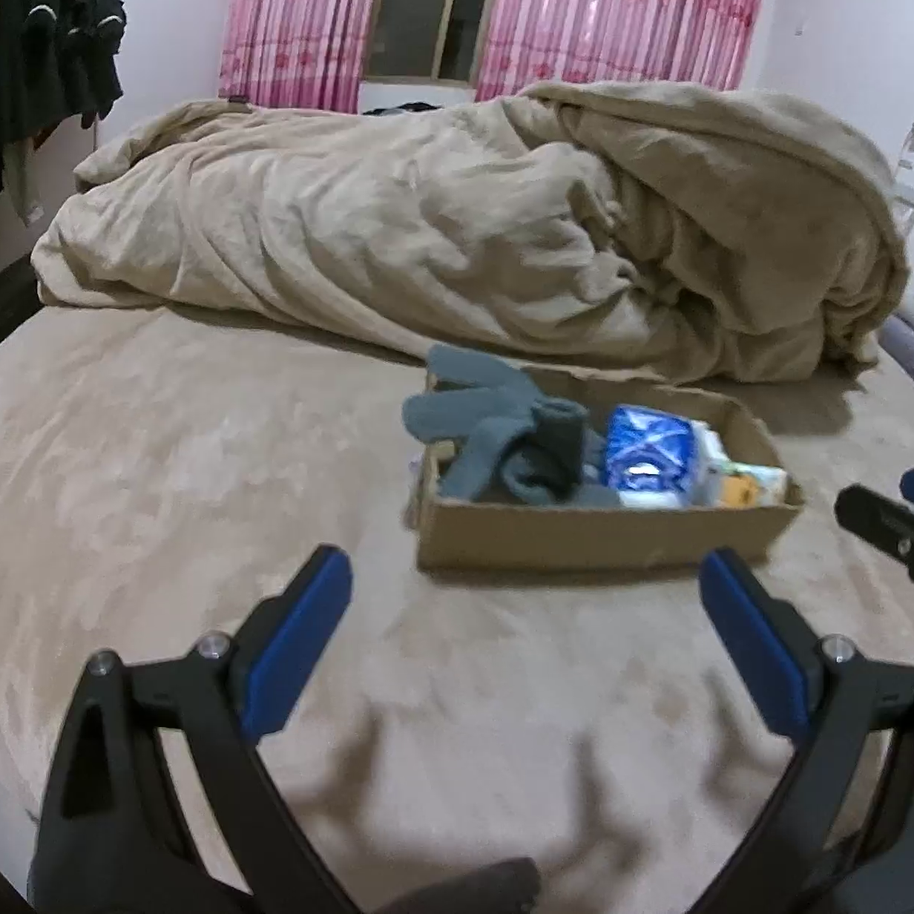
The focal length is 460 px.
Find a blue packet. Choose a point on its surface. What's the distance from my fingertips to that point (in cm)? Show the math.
Where the fingertips would meet: at (521, 548), depth ≈ 13.1 cm
Blue packet: at (651, 446), depth ≈ 28.7 cm
Forward = object depth − fingertip depth = 28.7 − 13.1 = 15.6 cm
Right of the fingertips ≈ 8.3 cm
Down from the fingertips ≈ -2.4 cm
Straight-line distance = √(forward² + right² + down²) = √(15.6² + 8.3² + (-2.4)²) = 17.8 cm
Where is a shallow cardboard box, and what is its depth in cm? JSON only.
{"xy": [457, 533], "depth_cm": 22.3}
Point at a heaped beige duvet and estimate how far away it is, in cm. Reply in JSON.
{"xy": [679, 232], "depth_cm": 39.2}
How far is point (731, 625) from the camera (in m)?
0.092
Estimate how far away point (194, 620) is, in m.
0.183
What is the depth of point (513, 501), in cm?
23.5
